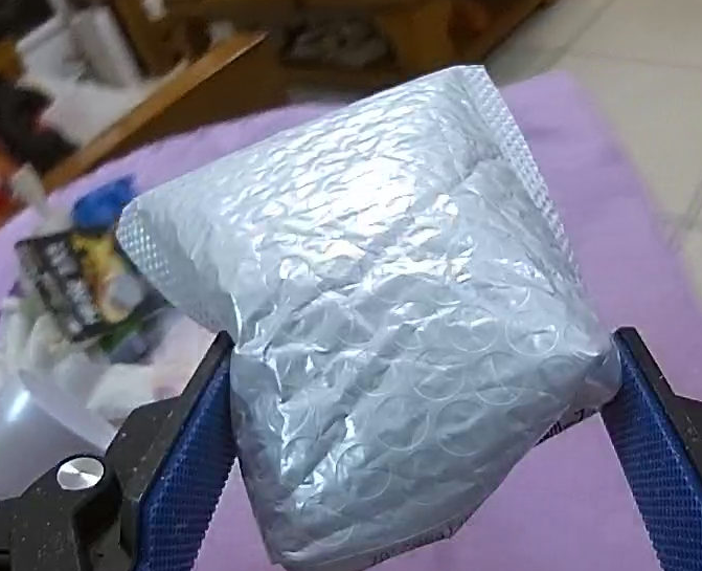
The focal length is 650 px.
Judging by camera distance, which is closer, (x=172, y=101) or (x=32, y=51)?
(x=172, y=101)

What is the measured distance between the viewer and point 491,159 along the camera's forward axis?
0.131 meters

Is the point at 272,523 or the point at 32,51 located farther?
the point at 32,51

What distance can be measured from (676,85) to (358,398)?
172.5 centimetres

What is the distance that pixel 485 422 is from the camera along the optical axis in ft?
0.323

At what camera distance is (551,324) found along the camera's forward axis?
0.101m

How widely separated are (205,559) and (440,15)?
171.1cm

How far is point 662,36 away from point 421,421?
1985 millimetres

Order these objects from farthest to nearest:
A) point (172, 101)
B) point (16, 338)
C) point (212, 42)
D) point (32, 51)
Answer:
point (32, 51) > point (212, 42) > point (172, 101) > point (16, 338)

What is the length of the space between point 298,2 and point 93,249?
1703 mm

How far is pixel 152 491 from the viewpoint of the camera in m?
0.081

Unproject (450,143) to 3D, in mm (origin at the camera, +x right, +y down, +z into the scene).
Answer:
(21, -30, 133)

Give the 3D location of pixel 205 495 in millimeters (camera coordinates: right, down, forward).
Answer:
(-23, 34, 98)

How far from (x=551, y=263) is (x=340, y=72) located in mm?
1993

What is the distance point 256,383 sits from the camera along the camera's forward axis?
0.108 metres

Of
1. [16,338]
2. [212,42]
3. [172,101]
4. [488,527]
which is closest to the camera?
[488,527]

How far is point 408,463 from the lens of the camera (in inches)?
3.92

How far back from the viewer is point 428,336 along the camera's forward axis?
104mm

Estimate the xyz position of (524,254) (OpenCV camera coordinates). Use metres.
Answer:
(0.030, -0.005, 0.111)

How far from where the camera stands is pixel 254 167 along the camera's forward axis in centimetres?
13.8

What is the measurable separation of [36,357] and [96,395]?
3.5cm

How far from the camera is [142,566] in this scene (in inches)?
2.88

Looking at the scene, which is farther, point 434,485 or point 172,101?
point 172,101
